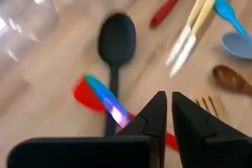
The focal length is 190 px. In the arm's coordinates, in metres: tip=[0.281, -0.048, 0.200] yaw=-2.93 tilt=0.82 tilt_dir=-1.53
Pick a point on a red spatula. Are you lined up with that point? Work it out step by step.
Red spatula: at (90, 96)
Spot straight below the gripper: (136, 134)
Error right in the image ≈ -0.072 m
Error up in the image ≈ 0.049 m
Image right, in the arm's axes = (cos(yaw), sin(yaw)) = (cos(-2.93), sin(-2.93)) = (-0.978, -0.210)
Image up, in the arm's axes = (-sin(yaw), cos(yaw)) = (0.210, -0.978)
Move = error right * image right + error up * image up = -0.072 * (-0.978, -0.210) + 0.049 * (0.210, -0.978) = (0.081, -0.033) m
New position = tip + move = (0.281, -0.048) + (0.081, -0.033) = (0.362, -0.081) m
Distance to move = sqrt(0.081^2 + (-0.033)^2) = 0.087 m
Lined up (within 0.02 m)? 0.087 >= 0.02, so no
